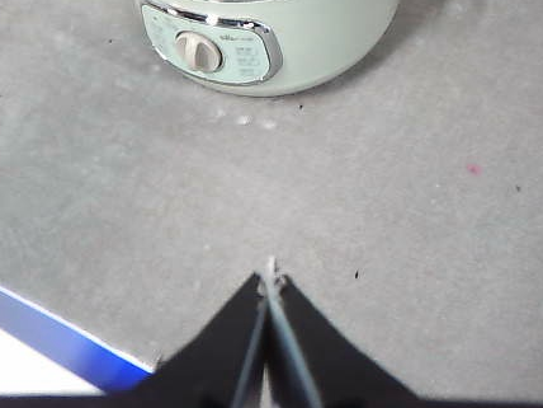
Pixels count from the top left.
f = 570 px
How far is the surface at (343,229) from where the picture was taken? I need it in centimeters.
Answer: The z-distance from the camera to the surface at (343,229) is 46 centimeters.
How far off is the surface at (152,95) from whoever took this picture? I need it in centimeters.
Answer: Along the camera's viewing axis, the surface at (152,95) is 54 centimeters out.
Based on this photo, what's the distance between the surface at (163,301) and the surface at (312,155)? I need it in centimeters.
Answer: The vector from the surface at (163,301) to the surface at (312,155) has a length of 17 centimeters.
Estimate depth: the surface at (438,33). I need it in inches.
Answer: The depth of the surface at (438,33) is 21 inches.
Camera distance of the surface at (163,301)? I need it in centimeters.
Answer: From where the picture was taken, the surface at (163,301) is about 45 centimeters away.
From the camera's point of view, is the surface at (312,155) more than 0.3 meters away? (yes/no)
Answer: Yes
